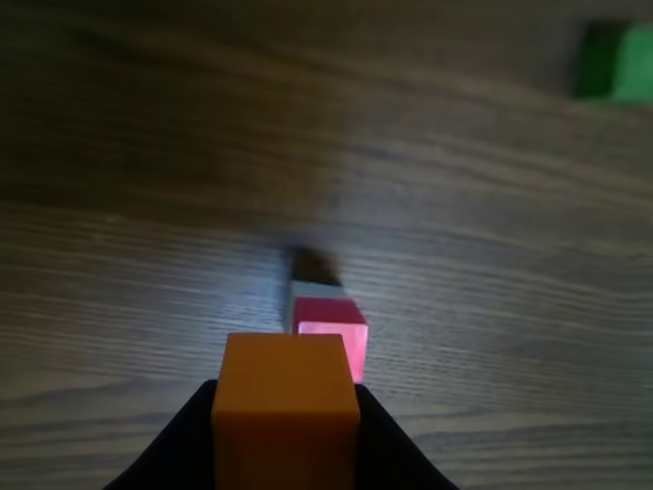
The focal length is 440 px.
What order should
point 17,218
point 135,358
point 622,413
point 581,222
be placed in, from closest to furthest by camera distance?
point 17,218
point 135,358
point 581,222
point 622,413

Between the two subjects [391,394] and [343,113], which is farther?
[391,394]

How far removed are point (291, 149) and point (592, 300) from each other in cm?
17.2

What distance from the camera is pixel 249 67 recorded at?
189 mm

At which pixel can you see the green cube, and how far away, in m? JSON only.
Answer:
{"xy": [635, 61], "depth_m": 0.189}

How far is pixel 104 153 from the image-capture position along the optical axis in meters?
0.186

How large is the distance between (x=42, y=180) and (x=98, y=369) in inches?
3.69

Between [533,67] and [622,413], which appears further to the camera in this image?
[622,413]

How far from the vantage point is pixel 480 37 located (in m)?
0.203

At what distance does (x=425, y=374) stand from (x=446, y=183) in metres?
0.098

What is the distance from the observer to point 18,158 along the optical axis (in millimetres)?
180

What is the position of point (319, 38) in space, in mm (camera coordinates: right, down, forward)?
(-4, -89, 192)

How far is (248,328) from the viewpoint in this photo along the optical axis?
213 mm

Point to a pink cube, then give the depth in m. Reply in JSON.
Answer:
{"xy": [354, 335], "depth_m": 0.166}

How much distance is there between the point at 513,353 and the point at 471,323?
30 mm

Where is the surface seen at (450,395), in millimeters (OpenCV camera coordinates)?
(64, 79, 238)

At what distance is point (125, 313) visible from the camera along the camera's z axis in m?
0.201

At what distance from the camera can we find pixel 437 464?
0.806ft

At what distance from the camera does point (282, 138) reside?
198 millimetres

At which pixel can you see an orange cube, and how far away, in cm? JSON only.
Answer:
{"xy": [287, 406], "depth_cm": 7.6}
